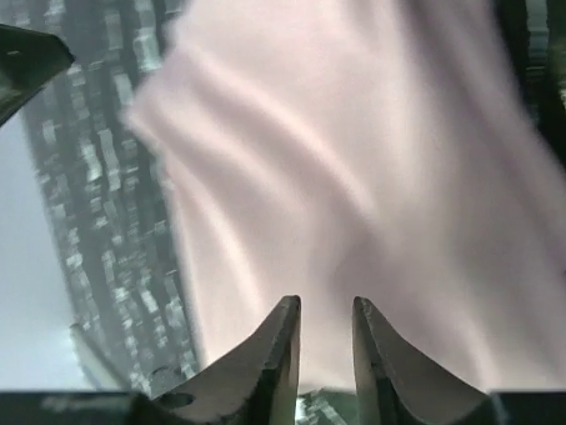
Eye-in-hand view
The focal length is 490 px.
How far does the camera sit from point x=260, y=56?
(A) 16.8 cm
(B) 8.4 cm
(A)
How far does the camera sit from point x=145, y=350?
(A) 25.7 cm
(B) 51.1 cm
(B)
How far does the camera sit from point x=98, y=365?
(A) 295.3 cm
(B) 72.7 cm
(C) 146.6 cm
(B)
